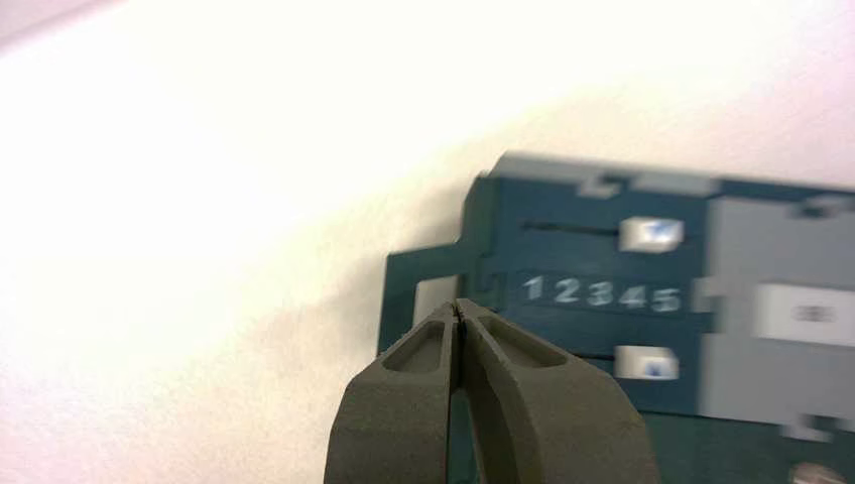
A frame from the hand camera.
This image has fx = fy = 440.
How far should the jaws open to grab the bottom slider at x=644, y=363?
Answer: 15 mm.
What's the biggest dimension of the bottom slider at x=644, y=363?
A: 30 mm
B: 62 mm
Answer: A
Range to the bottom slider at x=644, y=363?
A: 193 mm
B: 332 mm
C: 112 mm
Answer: A
